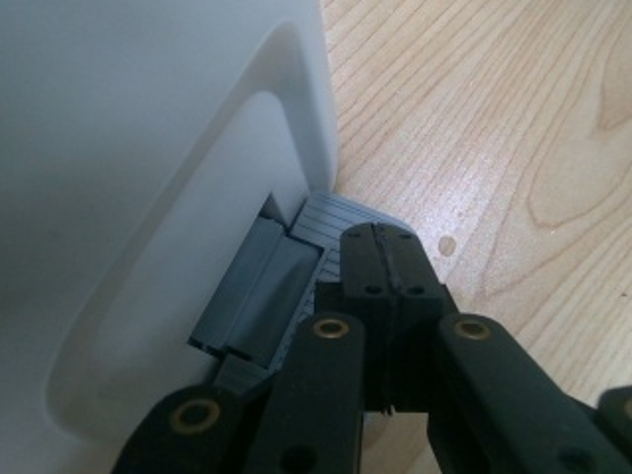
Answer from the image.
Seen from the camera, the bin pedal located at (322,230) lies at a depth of 104 mm.
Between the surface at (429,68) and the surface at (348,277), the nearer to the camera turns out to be the surface at (348,277).
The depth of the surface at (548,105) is 142 mm.
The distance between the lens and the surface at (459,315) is 74 mm.
